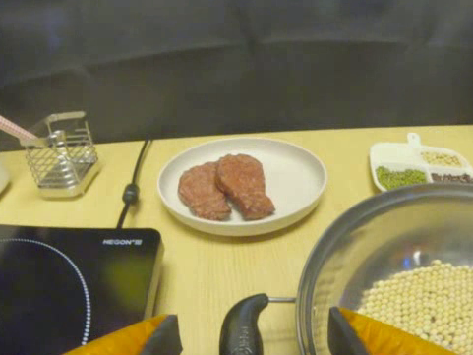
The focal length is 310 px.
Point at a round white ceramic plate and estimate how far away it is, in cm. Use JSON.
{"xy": [294, 181], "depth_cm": 41.5}
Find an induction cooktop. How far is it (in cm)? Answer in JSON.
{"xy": [20, 294], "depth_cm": 16.7}
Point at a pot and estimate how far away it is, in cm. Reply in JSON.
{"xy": [463, 285], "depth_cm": 21.8}
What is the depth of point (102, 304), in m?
0.173
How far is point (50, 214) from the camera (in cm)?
36.4
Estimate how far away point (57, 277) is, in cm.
18.9
